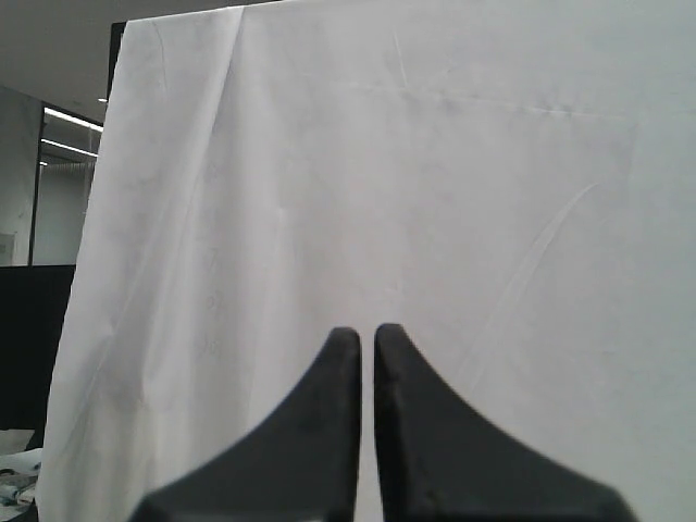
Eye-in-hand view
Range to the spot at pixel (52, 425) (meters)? 0.938 m
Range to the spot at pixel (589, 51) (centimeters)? 75.0 cm
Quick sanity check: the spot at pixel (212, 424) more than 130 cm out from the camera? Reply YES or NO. NO
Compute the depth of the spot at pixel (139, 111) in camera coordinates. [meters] 0.940 m
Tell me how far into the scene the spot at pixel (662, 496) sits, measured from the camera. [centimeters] 69.3 cm
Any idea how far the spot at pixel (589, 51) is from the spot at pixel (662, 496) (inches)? 23.5 in
